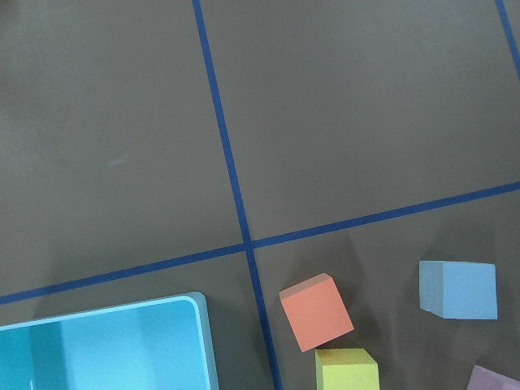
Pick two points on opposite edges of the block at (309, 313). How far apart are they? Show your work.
Actual size: about 6.0 cm
Edge pixels: (290, 322), (341, 300)
Apparent size = sqrt((341 - 290)^2 + (322 - 300)^2) = 56 px
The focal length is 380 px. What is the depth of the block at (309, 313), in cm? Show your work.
Distance from the camera = focal length * actual size / apparent size = 380 * 6.0 / 56 = 40.7 cm
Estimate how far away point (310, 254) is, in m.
0.475
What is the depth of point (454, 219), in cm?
48.0
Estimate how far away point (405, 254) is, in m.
0.475
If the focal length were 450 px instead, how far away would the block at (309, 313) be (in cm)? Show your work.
Distance from the camera = focal length * actual size / apparent size = 450 * 6.0 / 56 = 48.2 cm
